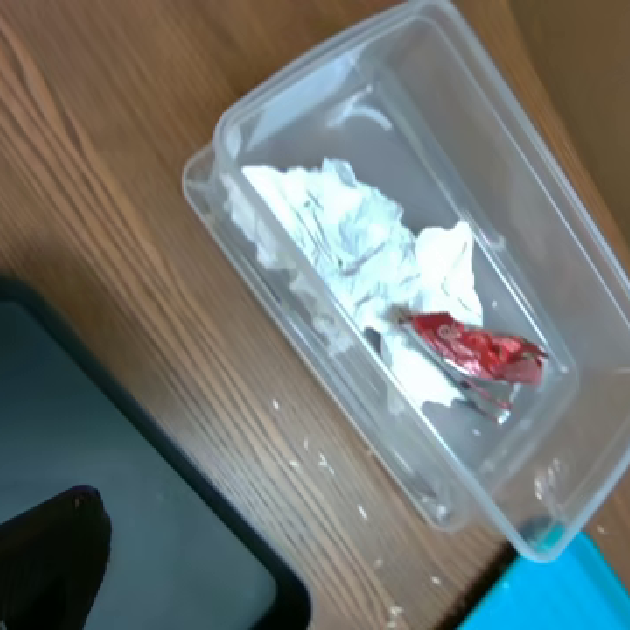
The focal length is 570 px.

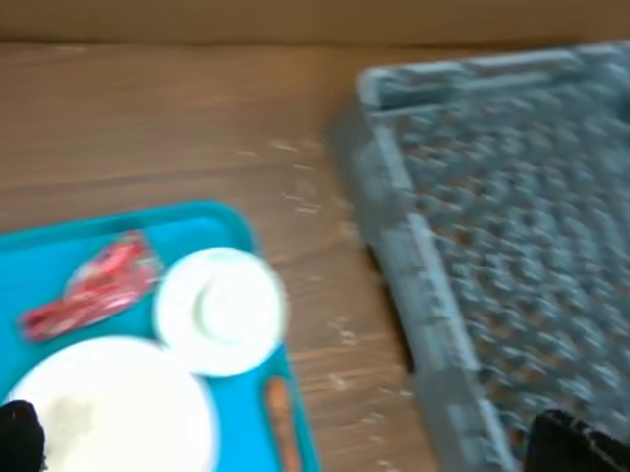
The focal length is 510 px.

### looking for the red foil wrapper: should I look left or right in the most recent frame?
Left.

